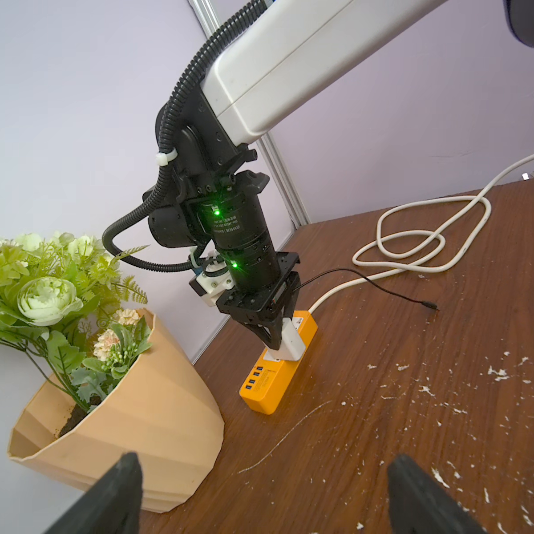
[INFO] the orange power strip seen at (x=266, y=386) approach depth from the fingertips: 24 centimeters
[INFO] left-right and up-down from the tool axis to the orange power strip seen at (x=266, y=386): 1 centimeter right and 20 centimeters down
